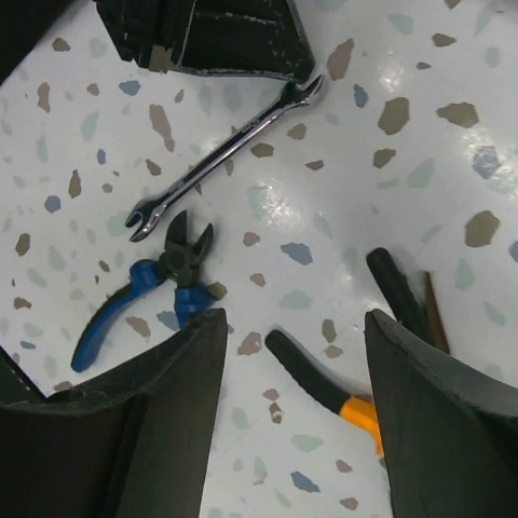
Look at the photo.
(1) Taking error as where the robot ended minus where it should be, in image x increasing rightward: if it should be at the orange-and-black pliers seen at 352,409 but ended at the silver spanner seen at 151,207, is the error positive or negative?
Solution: negative
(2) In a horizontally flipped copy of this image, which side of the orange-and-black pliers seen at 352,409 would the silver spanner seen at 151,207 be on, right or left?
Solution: right
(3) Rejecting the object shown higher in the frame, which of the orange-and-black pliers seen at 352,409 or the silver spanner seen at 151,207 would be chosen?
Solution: the orange-and-black pliers
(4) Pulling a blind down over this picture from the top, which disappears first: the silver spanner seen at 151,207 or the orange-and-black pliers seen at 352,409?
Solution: the silver spanner
